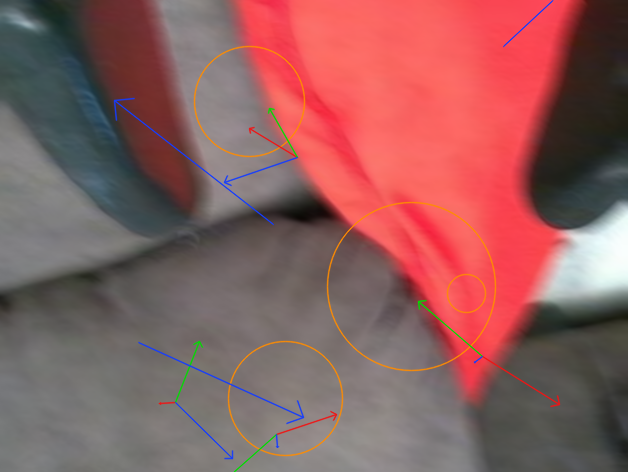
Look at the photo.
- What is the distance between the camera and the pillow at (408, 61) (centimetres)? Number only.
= 22.0
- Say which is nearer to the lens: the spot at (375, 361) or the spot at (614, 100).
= spot at (614, 100)
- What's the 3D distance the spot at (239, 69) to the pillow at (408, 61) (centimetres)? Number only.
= 7.3
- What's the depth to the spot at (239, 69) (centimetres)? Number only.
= 24.3
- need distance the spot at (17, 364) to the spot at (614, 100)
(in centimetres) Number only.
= 29.7
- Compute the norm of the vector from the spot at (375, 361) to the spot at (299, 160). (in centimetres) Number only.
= 9.9
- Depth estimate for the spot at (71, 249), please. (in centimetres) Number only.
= 29.6
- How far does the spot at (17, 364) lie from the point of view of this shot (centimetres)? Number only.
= 28.8
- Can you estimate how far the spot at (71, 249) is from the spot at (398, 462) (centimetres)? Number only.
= 19.4
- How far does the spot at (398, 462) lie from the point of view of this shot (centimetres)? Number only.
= 26.7
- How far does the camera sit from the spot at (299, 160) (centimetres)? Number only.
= 26.3
